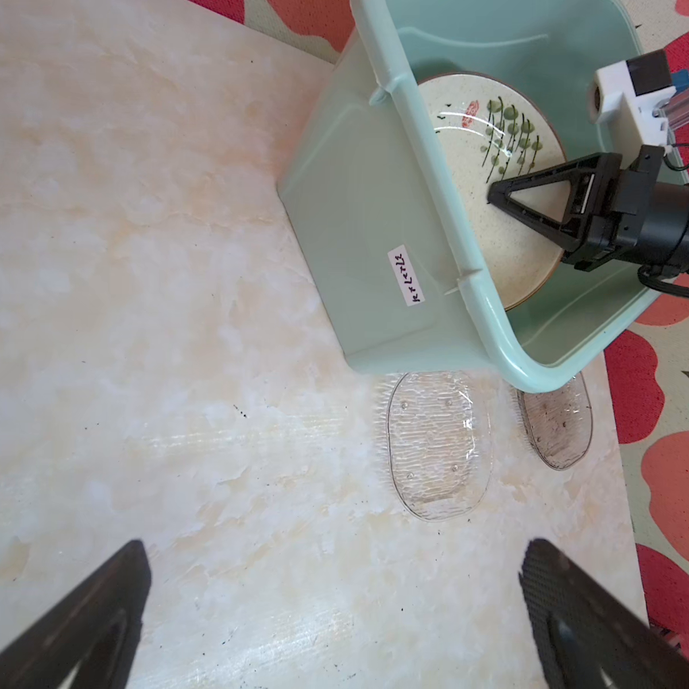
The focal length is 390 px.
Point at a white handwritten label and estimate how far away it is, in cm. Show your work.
Location: (398, 256)
Opposite edges: (395, 248), (416, 303)
Span in the image = sqrt((416 - 395)**2 + (303 - 248)**2) = 59 px
Actual span ~ 3.8 cm
Distance = focal length * actual span / span in the image = 390 * 3.8 / 59 = 25.1 cm
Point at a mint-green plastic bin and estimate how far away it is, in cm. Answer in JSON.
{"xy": [367, 190], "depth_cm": 26.1}
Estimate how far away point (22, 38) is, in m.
0.287
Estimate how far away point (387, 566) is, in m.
0.362
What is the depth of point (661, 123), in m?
0.284
